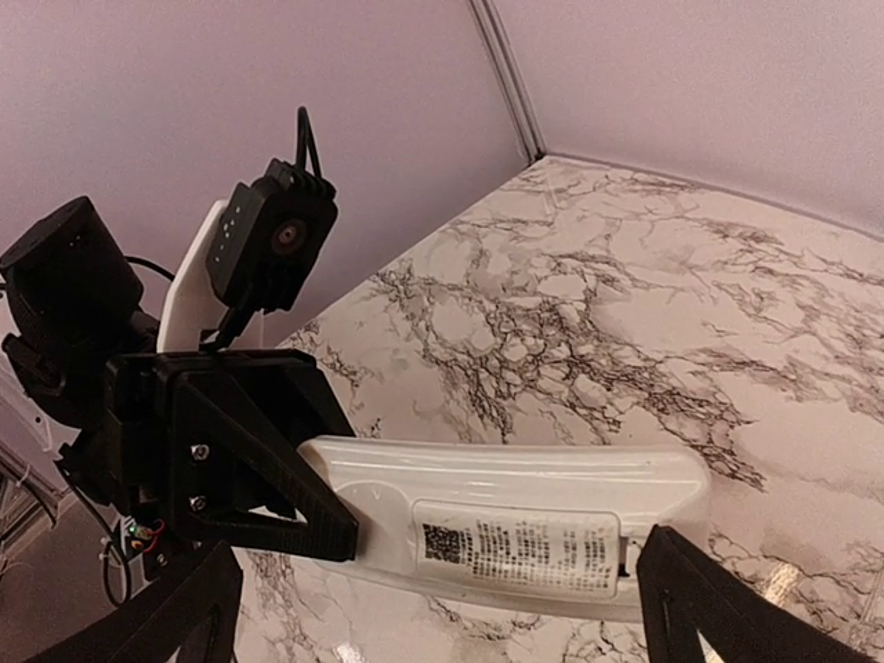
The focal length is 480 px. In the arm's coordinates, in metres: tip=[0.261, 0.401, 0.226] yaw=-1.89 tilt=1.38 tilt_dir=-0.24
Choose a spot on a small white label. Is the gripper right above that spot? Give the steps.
Small white label: at (511, 551)
Spot straight below the gripper: (485, 608)
Gap right in the picture ≈ 0.011 m
Gap up in the picture ≈ 0.010 m
Picture right, in the arm's axes = (cos(yaw), sin(yaw)) = (cos(-1.89), sin(-1.89)) = (-0.314, -0.949)
Picture up, in the arm's axes = (-sin(yaw), cos(yaw)) = (0.949, -0.314)
Move = gap right × picture right + gap up × picture up = 0.011 × (-0.314, -0.949) + 0.010 × (0.949, -0.314) = (0.006, -0.014) m
Goal = tip + move = (0.261, 0.401) + (0.006, -0.014) = (0.267, 0.387) m
Length of the move = √(0.006² + (-0.014)²) = 0.015 m
Lined up (within 0.02 m)? 0.015 < 0.02, so yes
